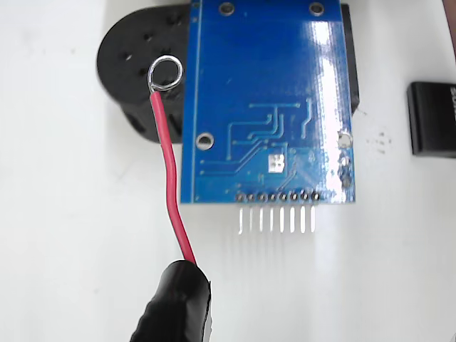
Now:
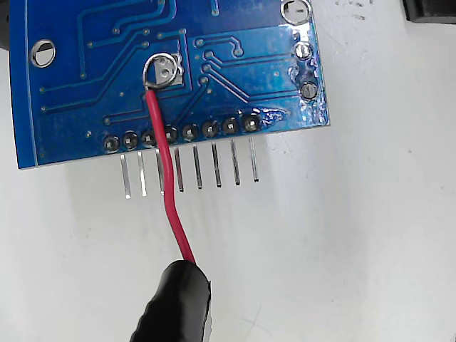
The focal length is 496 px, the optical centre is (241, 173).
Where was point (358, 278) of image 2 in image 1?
[364, 323]
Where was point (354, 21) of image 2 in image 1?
[377, 154]
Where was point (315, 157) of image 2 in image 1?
[343, 239]
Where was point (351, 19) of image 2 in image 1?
[376, 152]
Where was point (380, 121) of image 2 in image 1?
[387, 220]
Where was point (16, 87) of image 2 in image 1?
[185, 158]
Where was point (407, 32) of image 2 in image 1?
[412, 162]
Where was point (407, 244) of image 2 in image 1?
[399, 302]
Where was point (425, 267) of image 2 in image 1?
[411, 320]
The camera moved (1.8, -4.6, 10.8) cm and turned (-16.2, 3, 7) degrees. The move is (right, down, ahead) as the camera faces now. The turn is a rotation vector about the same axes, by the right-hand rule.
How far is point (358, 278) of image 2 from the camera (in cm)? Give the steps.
Match in image 1: (364, 323)
Lens distortion: too large to triangulate
Depth by eye ≈ 21.2 cm
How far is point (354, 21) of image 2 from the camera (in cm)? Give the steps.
Match in image 1: (377, 154)
Lens distortion: too large to triangulate
Depth by eye ≈ 20.5 cm
